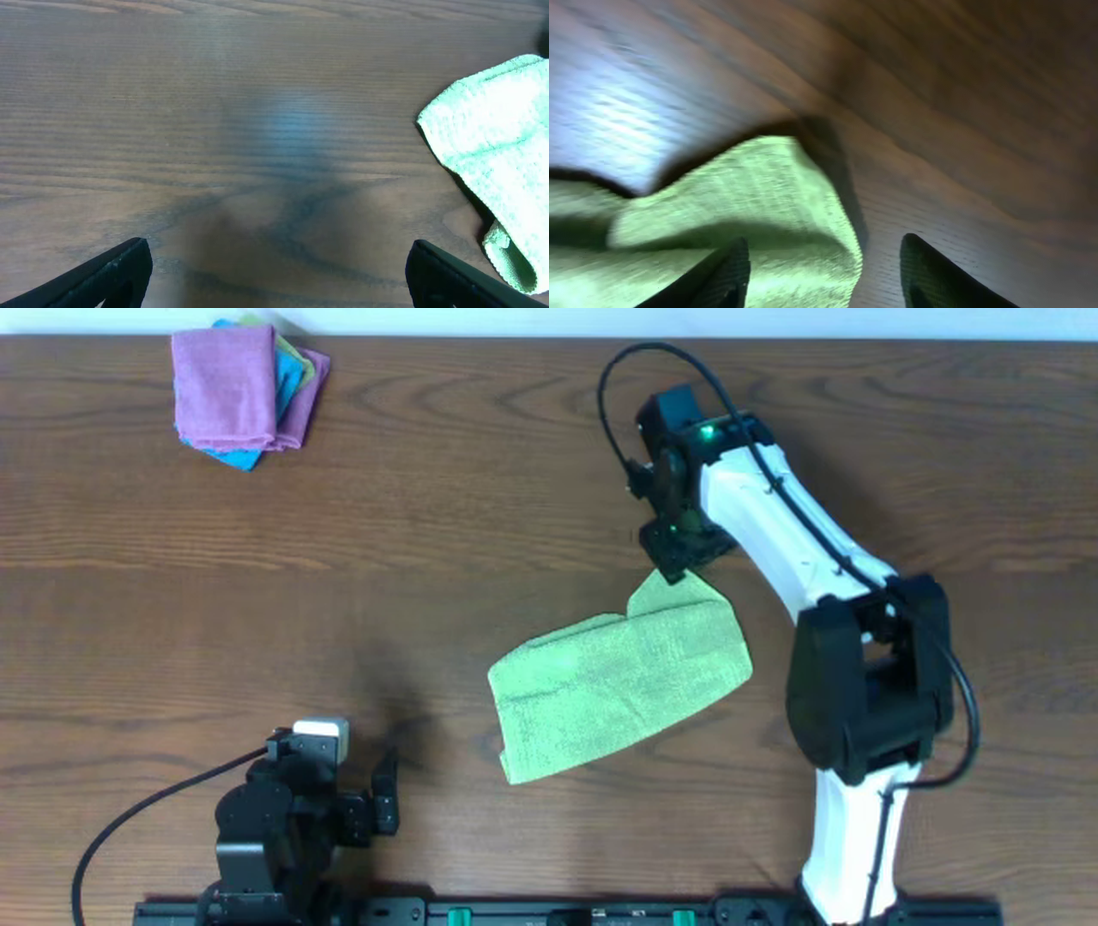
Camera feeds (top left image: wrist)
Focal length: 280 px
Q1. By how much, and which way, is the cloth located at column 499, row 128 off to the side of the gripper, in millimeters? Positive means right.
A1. 188

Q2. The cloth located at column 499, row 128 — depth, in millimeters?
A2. 232

